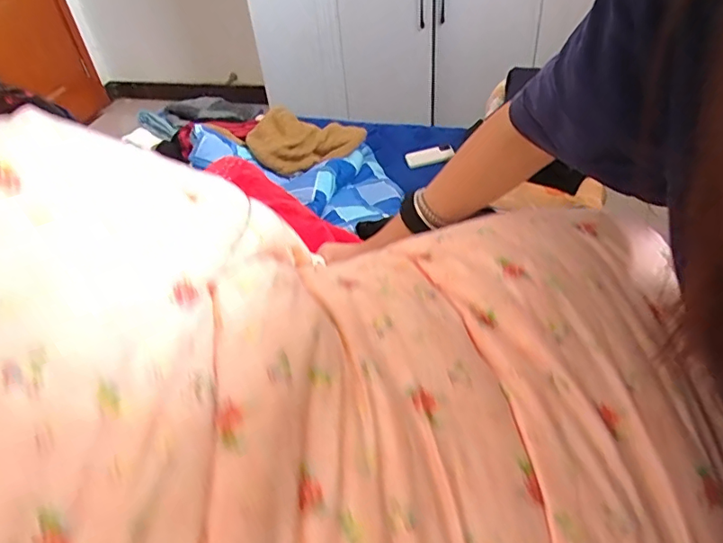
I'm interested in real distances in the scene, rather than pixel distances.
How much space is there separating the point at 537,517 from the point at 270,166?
123.7 centimetres

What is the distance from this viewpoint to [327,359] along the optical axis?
32.6 centimetres

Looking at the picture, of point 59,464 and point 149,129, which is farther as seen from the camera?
point 149,129

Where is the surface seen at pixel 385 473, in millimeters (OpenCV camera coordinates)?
(13, 112, 291)

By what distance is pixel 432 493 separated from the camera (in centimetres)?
29.5

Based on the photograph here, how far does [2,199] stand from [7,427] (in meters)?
0.120

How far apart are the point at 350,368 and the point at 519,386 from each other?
0.118 metres

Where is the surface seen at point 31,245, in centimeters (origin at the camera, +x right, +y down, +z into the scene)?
(-16.4, -1.3, 26.1)

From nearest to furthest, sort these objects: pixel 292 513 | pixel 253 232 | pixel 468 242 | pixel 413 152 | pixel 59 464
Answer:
1. pixel 59 464
2. pixel 292 513
3. pixel 253 232
4. pixel 468 242
5. pixel 413 152

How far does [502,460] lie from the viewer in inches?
12.58

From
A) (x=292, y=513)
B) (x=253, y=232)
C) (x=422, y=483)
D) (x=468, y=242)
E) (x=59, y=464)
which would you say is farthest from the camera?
(x=468, y=242)

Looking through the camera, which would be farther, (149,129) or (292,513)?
(149,129)

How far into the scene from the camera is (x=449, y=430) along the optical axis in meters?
0.323

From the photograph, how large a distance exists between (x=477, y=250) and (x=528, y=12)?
1.881m

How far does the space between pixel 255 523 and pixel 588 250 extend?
12.92 inches

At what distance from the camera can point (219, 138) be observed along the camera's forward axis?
1368 mm

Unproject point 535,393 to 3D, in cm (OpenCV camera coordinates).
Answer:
(11.7, 8.2, 35.2)

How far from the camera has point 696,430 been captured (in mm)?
361

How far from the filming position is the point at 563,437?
13.18 inches

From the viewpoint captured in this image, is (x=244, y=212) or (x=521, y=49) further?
(x=521, y=49)

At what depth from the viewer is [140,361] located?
0.834ft

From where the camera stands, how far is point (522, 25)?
1989mm
